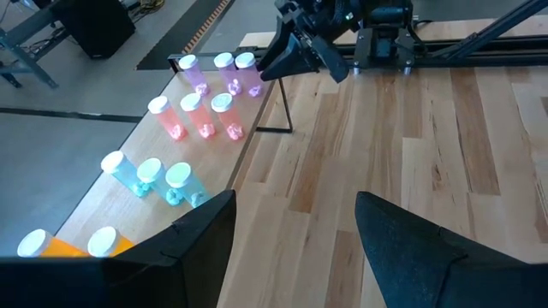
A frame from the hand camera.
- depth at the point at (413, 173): 0.45 m
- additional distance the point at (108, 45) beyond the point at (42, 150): 0.82 m
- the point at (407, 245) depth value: 0.07 m
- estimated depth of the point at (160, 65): 2.62 m
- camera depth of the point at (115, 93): 2.48 m
